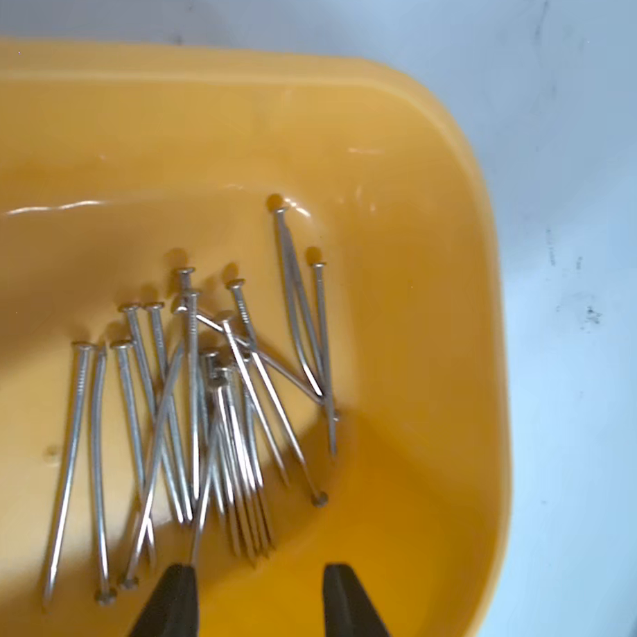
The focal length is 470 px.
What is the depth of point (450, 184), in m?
0.131
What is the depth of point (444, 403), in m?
0.156
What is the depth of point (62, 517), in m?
0.138
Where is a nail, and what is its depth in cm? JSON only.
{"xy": [82, 348], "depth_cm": 13.7}
